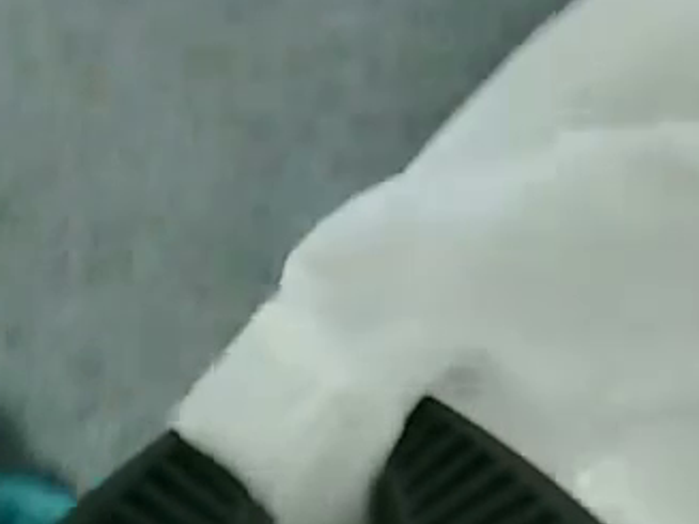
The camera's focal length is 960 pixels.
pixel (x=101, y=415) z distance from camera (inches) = 11.2
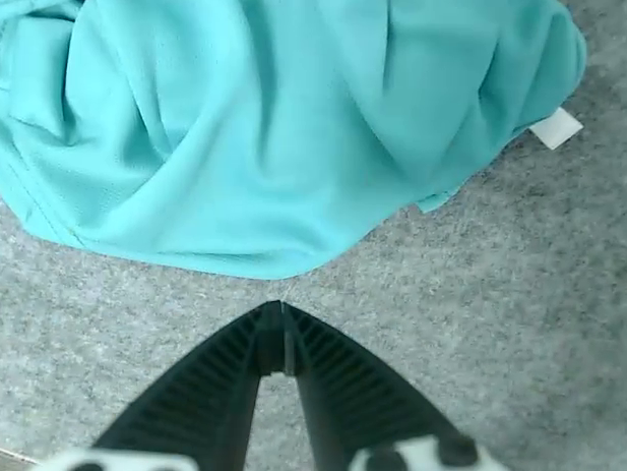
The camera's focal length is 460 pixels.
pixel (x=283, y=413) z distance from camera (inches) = 9.2
